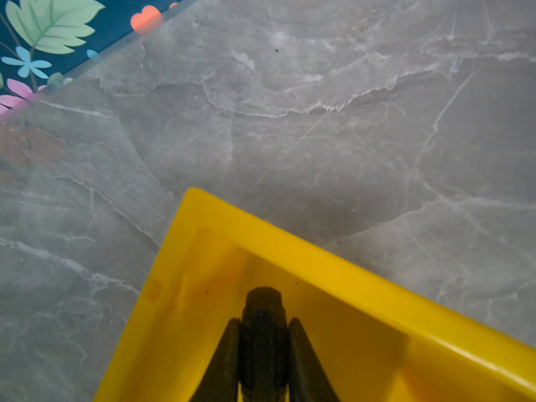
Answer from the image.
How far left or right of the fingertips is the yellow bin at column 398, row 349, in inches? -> right: 2.8
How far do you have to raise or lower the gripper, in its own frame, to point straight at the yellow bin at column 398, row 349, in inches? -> down: 1.3
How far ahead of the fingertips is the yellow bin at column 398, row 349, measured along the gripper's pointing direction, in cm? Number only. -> 1.2
